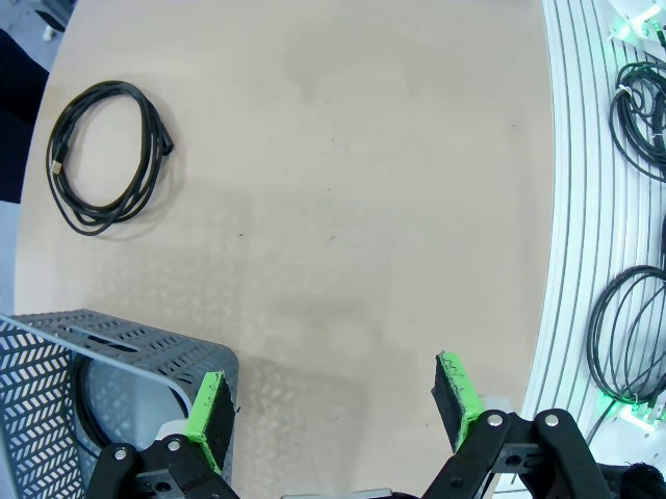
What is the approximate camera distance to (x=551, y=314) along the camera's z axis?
1.525 feet

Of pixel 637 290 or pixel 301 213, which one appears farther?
pixel 637 290

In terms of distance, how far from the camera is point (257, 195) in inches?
13.12

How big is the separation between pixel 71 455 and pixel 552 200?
0.607m

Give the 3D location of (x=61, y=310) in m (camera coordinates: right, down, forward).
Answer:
(-0.305, 0.063, 0.346)

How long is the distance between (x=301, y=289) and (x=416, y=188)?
0.448ft

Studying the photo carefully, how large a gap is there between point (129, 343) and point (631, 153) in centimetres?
70.4

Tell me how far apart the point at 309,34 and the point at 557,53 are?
0.406 metres

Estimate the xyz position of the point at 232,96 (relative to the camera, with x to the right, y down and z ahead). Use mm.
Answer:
(-96, -153, 334)

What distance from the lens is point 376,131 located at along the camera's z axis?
0.328 metres

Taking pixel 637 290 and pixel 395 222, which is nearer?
pixel 395 222

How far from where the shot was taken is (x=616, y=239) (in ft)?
1.496

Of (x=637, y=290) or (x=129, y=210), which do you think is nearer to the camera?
(x=129, y=210)

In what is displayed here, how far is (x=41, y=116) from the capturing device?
0.345 meters

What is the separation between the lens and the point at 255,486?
1.107ft

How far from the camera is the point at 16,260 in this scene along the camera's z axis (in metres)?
0.349

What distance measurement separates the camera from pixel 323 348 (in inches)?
13.08
